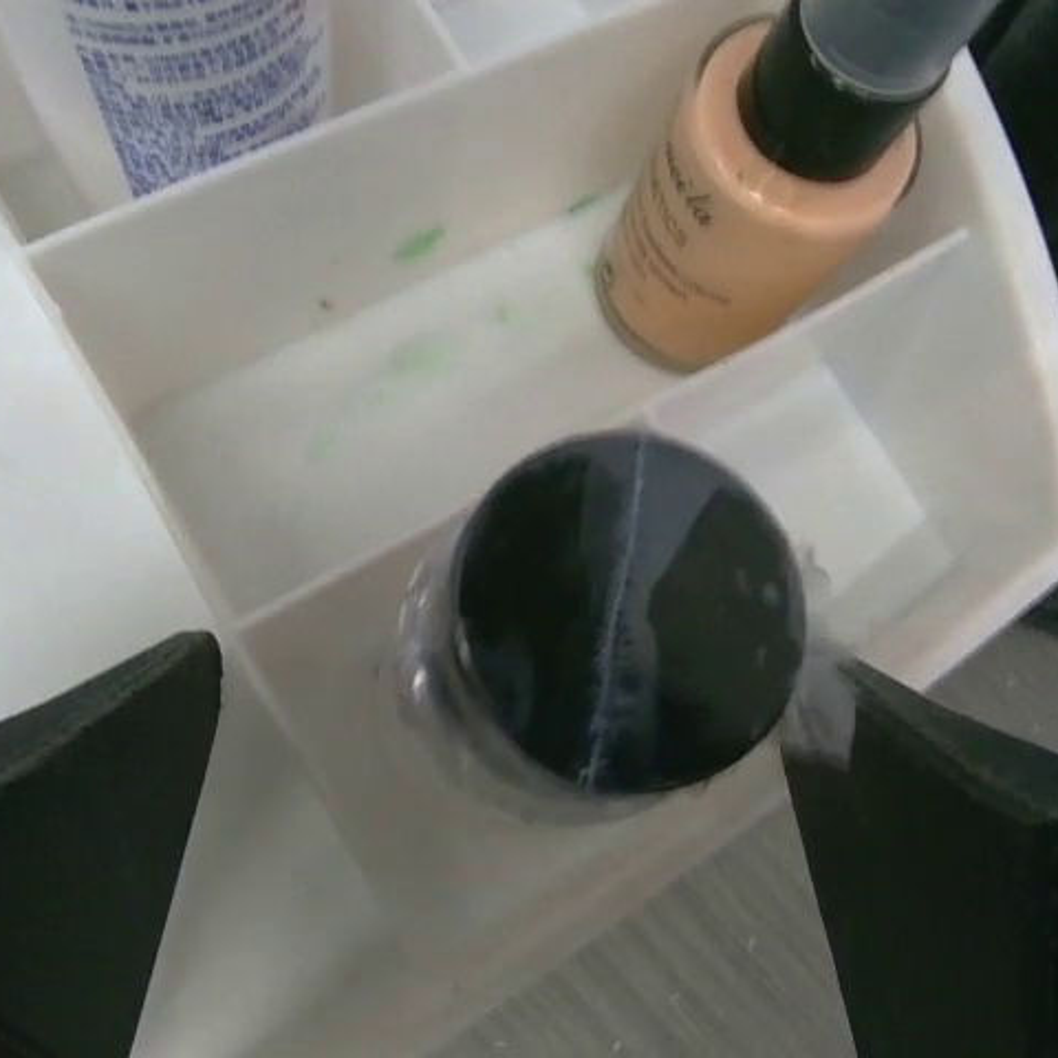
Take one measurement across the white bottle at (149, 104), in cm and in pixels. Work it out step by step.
Physical size ~ 4.0 cm
Edge pixels: (34, 104), (329, 104)
Apparent size = 329 - 34 = 295 px
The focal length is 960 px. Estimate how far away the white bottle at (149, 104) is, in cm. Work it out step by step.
Distance = focal length * physical size / apparent size = 960 * 4.0 / 295 = 13.0 cm
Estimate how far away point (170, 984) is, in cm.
13.8
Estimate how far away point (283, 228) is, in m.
0.140
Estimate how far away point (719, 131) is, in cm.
13.5
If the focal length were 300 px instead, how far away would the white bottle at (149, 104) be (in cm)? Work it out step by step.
Distance = focal length * physical size / apparent size = 300 * 4.0 / 295 = 4.1 cm
